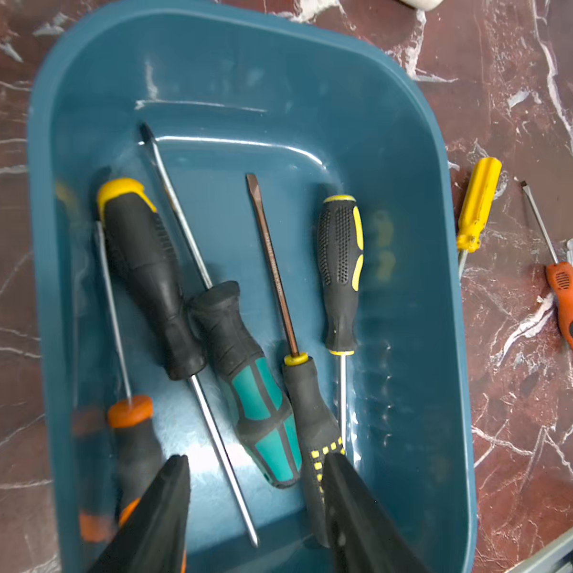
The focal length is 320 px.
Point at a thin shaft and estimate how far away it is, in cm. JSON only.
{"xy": [251, 177], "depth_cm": 17.7}
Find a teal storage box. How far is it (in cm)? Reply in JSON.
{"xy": [260, 94], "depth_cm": 14.8}
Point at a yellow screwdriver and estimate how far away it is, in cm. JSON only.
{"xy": [486, 172], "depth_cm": 23.7}
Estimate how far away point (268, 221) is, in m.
0.18
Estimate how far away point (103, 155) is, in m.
0.14
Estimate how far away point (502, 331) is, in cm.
26.2
